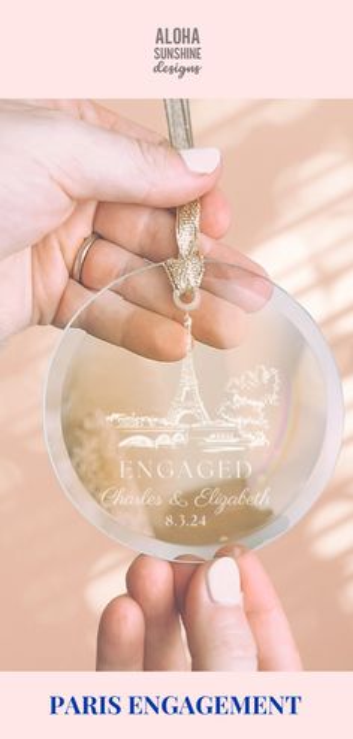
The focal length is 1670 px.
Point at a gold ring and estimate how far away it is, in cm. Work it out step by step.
Location: (83, 256)
Opposite edges: (74, 278), (93, 232)
Apparent size = √((93 - 74)² + (278 - 232)²) = 50 px
Actual size ≈ 1.6 cm
Depth = focal length × actual size / apparent size = 1670 × 1.6 / 50 = 53.4 cm
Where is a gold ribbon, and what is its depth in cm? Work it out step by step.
Location: (186, 218)
Opposite edges: (178, 100), (189, 309)
Apparent size = √((189 - 178)² + (309 - 100)²) = 209 px
Actual size ≈ 6.0 cm
Depth = focal length × actual size / apparent size = 1670 × 6.0 / 209 = 47.9 cm
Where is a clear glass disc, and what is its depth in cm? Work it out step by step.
Location: (192, 412)
Opposite edges: (45, 415), (341, 409)
Apparent size = √((341 - 45)² + (415 - 409)²) = 296 px
Actual size ≈ 8.4 cm
Depth = focal length × actual size / apparent size = 1670 × 8.4 / 296 = 47.4 cm
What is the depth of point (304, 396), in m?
0.477
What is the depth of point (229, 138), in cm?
57.9
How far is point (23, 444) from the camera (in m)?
0.569
